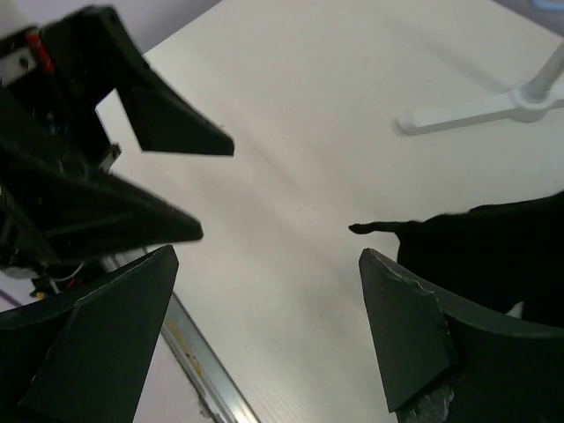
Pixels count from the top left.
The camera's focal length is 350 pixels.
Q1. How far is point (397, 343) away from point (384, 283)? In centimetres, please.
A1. 2.0

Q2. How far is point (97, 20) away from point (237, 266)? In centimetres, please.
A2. 33.0

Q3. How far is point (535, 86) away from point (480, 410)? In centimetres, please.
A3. 53.9

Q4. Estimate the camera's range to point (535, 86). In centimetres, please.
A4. 45.8

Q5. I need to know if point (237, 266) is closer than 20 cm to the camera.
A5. no

